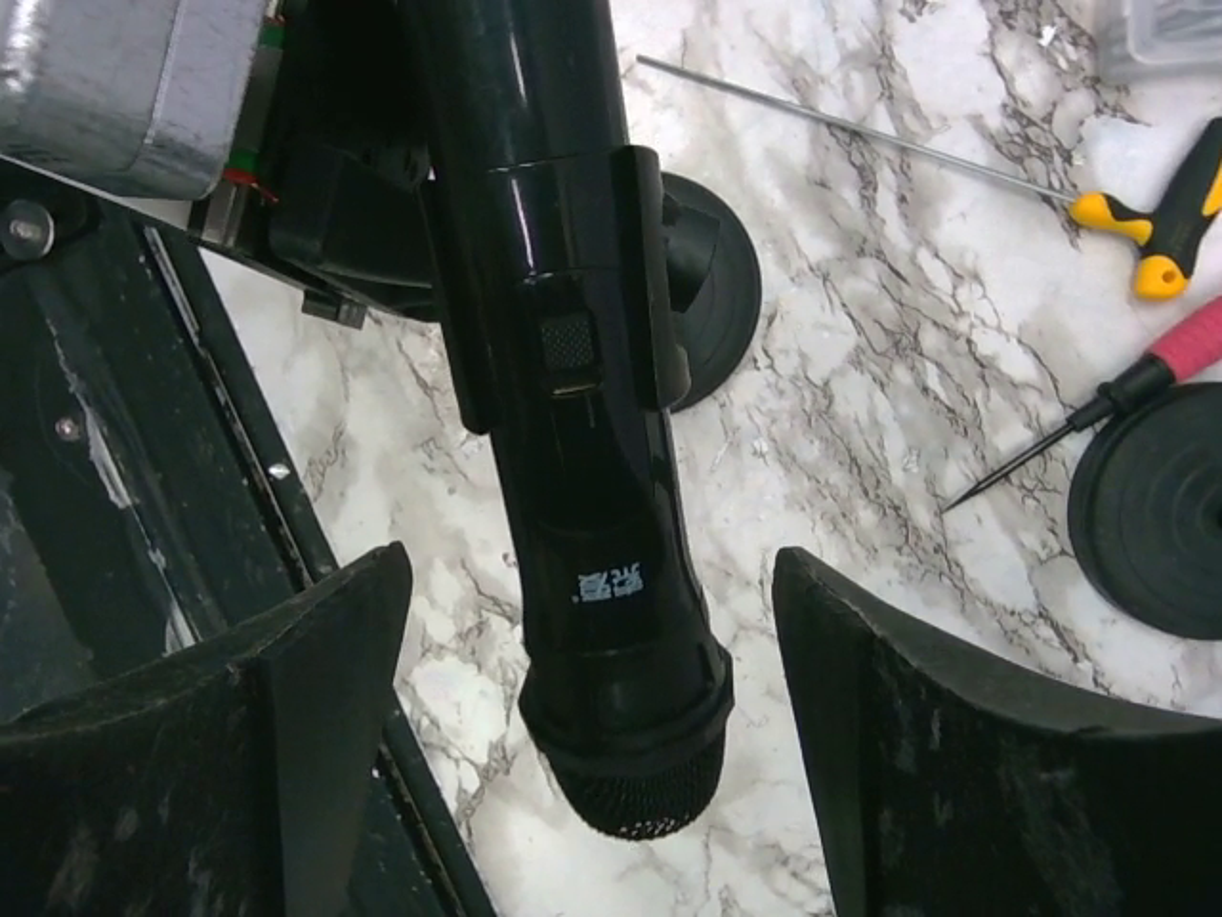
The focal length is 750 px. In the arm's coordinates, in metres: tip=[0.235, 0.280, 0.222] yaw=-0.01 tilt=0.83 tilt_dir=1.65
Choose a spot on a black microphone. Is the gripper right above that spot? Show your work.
Black microphone: pixel (592, 480)
Going straight down, the gripper lands at: (587, 562)
Gap right in the picture ~ 0.003 m
Gap up in the picture ~ 0.016 m
Picture right, in the arm's axes = (cos(yaw), sin(yaw)) = (cos(-0.01), sin(-0.01)) = (1.000, -0.010)
Picture up, in the arm's axes = (-sin(yaw), cos(yaw)) = (0.010, 1.000)
Move = gap right * picture right + gap up * picture up = 0.003 * (1.000, -0.010) + 0.016 * (0.010, 1.000) = (0.003, 0.016) m
Goal = tip + move = (0.235, 0.280) + (0.003, 0.016) = (0.238, 0.296) m
Length of the move = sqrt(0.003**2 + 0.016**2) = 0.016 m
Lined up (within 0.02 m)? 0.016 < 0.02, so yes
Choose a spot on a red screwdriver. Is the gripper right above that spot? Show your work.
Red screwdriver: pixel (1146, 383)
Going straight down, the gripper lands at: (587, 562)
Gap right in the picture ~ 0.213 m
Gap up in the picture ~ 0.043 m
Picture right, in the arm's axes = (cos(yaw), sin(yaw)) = (cos(-0.01), sin(-0.01)) = (1.000, -0.010)
Picture up, in the arm's axes = (-sin(yaw), cos(yaw)) = (0.010, 1.000)
Move = gap right * picture right + gap up * picture up = 0.213 * (1.000, -0.010) + 0.043 * (0.010, 1.000) = (0.213, 0.041) m
Goal = tip + move = (0.235, 0.280) + (0.213, 0.041) = (0.448, 0.321) m
Length of the move = sqrt(0.213**2 + 0.041**2) = 0.217 m
Lined up (within 0.02 m)? 0.217 >= 0.02, so no
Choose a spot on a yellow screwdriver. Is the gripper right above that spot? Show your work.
Yellow screwdriver: pixel (1146, 220)
Going straight down, the gripper lands at: (587, 562)
Gap right in the picture ~ 0.212 m
Gap up in the picture ~ 0.111 m
Picture right, in the arm's axes = (cos(yaw), sin(yaw)) = (cos(-0.01), sin(-0.01)) = (1.000, -0.010)
Picture up, in the arm's axes = (-sin(yaw), cos(yaw)) = (0.010, 1.000)
Move = gap right * picture right + gap up * picture up = 0.212 * (1.000, -0.010) + 0.111 * (0.010, 1.000) = (0.213, 0.109) m
Goal = tip + move = (0.235, 0.280) + (0.213, 0.109) = (0.448, 0.389) m
Length of the move = sqrt(0.213**2 + 0.109**2) = 0.239 m
Lined up (within 0.02 m)? 0.239 >= 0.02, so no
